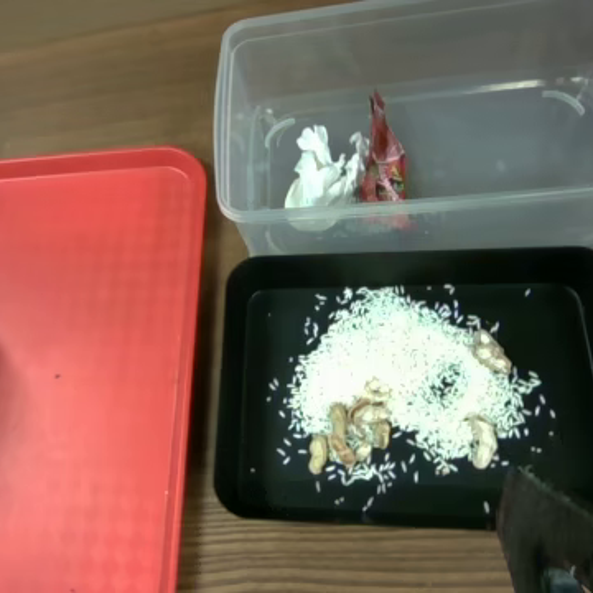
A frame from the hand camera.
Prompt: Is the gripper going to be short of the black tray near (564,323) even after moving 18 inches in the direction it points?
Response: no

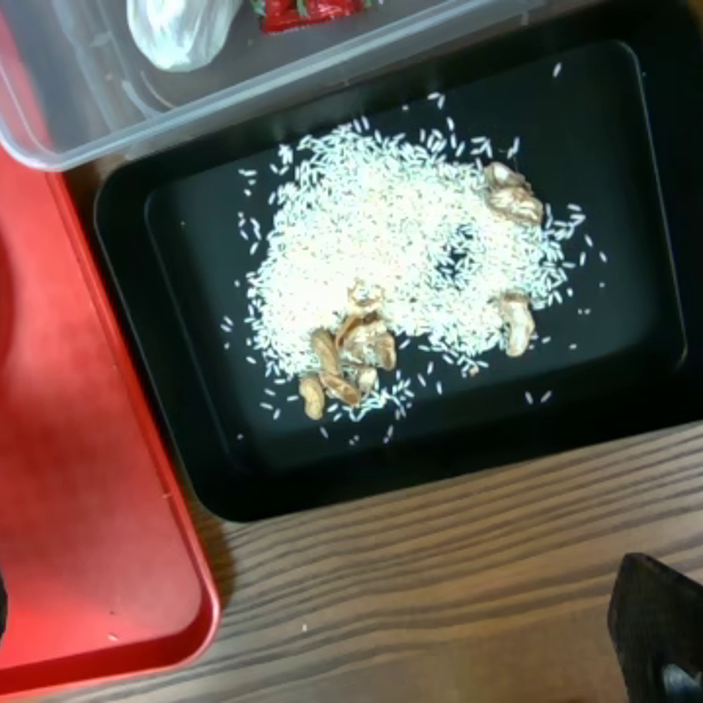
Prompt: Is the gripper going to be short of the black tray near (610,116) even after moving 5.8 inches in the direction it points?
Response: yes

